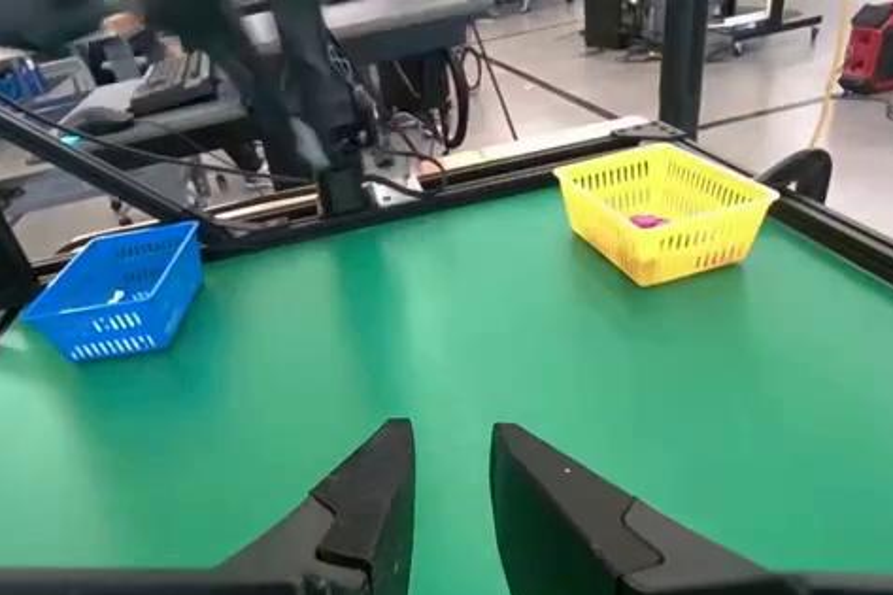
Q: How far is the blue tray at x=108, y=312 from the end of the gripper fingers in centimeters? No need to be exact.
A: That's about 44 centimetres.
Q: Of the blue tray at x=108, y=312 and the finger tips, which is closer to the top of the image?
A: The blue tray at x=108, y=312 is nearer the top of the image than the finger tips.
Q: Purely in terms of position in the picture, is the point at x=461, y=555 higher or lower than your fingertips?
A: In the picture, the point at x=461, y=555 appears lower than the fingertips.
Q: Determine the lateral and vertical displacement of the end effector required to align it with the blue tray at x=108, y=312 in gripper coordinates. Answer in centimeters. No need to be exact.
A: Move 24 centimetres left and 9 centimetres down.
